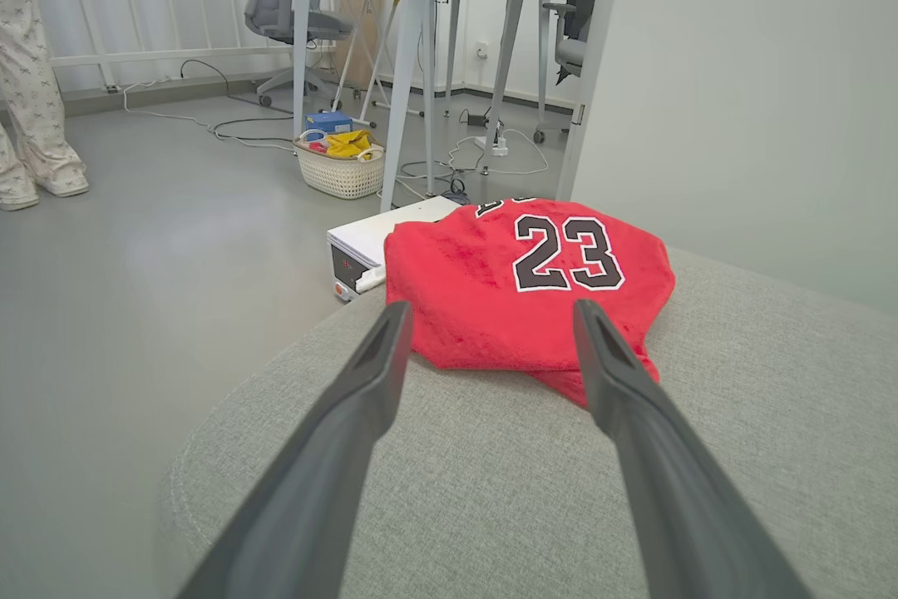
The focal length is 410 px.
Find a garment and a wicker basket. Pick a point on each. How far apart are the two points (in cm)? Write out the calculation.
Garment: pixel (493, 269), depth ≈ 32.0 cm
Wicker basket: pixel (348, 177), depth ≈ 131.2 cm
Gap in the image plane ≈ 53.9 cm
Depth gap = 131.2 − 32.0 = 99.2 cm
Total distance = √(gap in the image plane² + depth gap²) = √(53.9² + 99.2²) = 112.9 cm
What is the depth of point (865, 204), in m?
0.541
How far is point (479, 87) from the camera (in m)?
2.935
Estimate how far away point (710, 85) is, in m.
0.581
